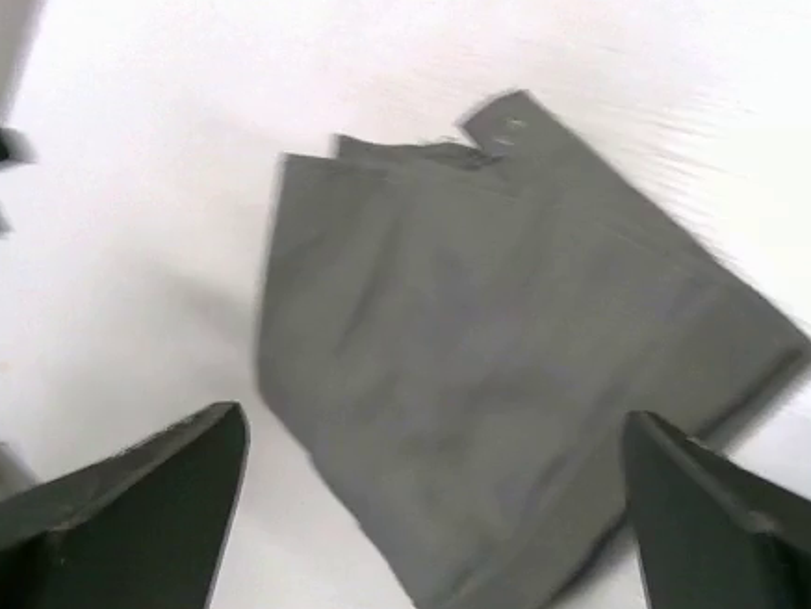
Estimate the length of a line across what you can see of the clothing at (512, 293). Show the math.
True size ≈ 24.3 cm
Opposite edges: (319, 468), (631, 187)
Size in the image = √((631 - 319)² + (468 - 187)²) = 420 px
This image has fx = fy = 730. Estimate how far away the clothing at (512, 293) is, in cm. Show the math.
Depth = focal length · true size / size in the image = 730 · 24.3 / 420 = 42.2 cm
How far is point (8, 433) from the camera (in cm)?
62.4
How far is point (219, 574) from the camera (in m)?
0.483
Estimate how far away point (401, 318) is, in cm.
42.5
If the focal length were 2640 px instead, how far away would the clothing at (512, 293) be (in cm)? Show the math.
Depth = focal length · true size / size in the image = 2640 · 24.3 / 420 = 152.7 cm
